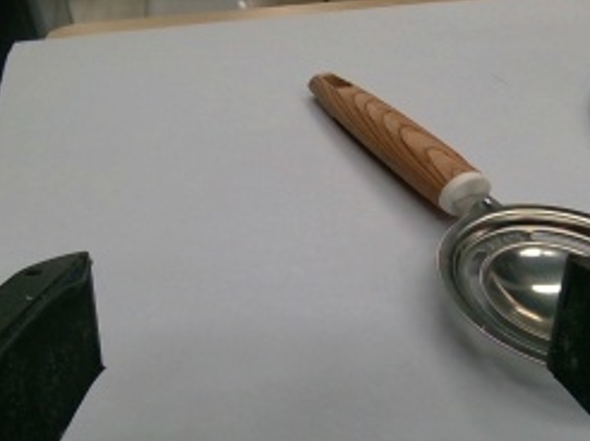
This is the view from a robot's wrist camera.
How wide should I open the fingers to get around the tapered wooden utensil handle at pixel column 418, row 154 (centimeters)? Reply in plain English.
I'd put it at 1.8 centimeters.
